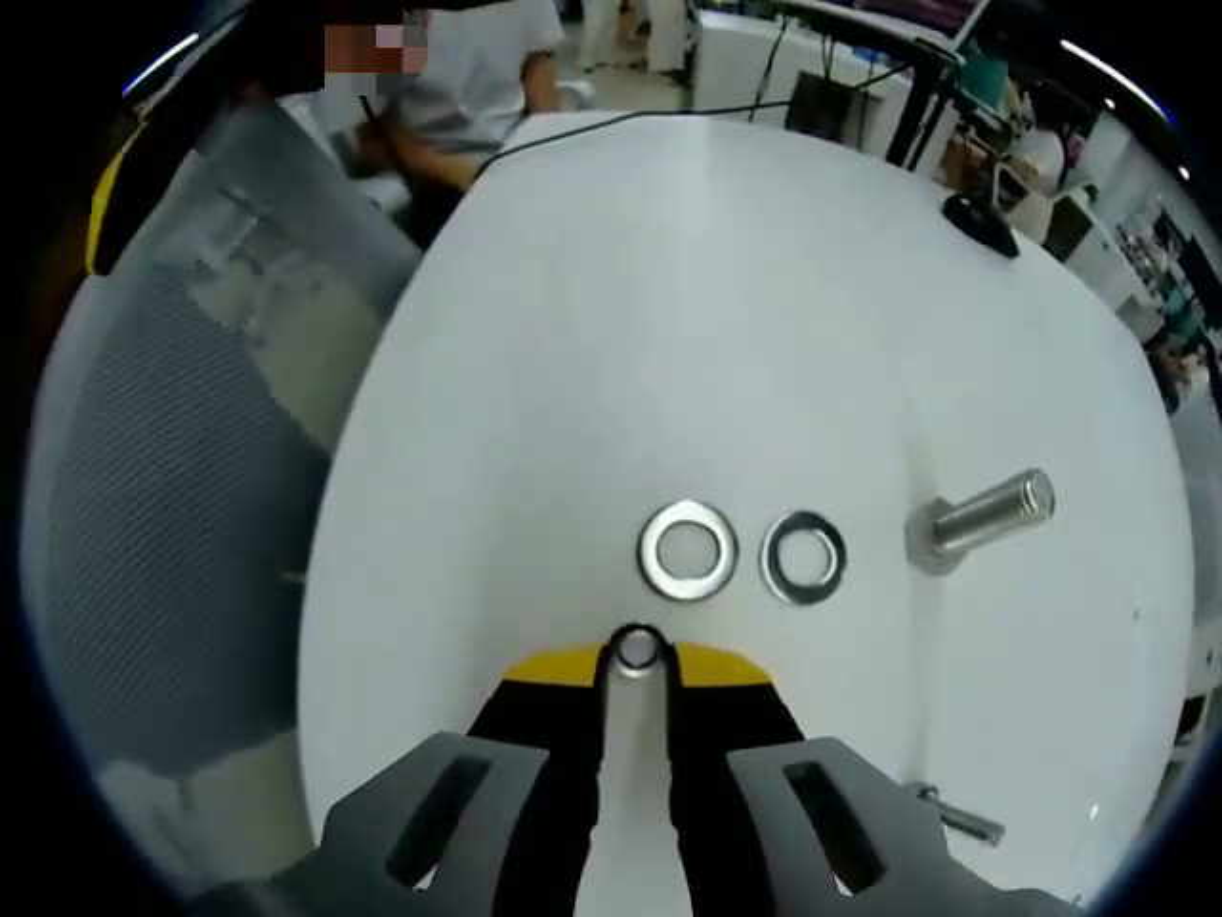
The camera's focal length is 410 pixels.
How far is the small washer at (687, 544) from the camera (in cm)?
14.5
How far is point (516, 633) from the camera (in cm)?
13.0
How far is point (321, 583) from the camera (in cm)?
13.5
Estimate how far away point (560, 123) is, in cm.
28.1
